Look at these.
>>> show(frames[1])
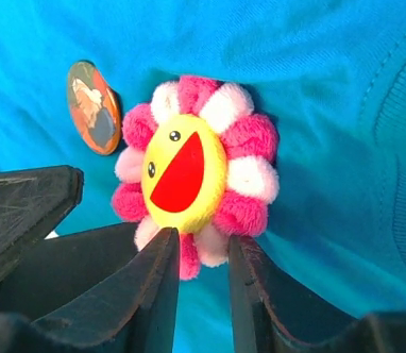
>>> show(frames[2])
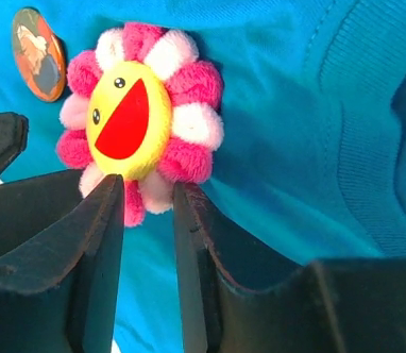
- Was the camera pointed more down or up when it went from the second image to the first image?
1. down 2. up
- 2
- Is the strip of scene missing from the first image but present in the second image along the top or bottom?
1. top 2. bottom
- 2
